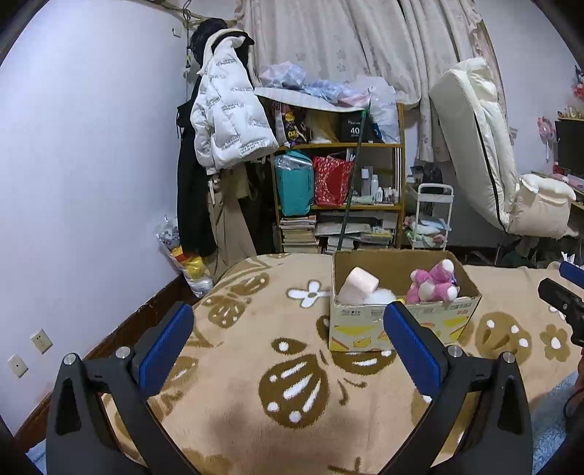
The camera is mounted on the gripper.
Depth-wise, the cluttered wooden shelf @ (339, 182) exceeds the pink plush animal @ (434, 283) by 0.819 meters.
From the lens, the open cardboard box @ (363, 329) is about 0.290 meters away.
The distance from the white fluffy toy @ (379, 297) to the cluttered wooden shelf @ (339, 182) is 0.851 meters.
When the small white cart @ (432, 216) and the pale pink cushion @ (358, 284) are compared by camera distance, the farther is the small white cart.
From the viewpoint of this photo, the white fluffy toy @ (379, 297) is 0.341 meters away.
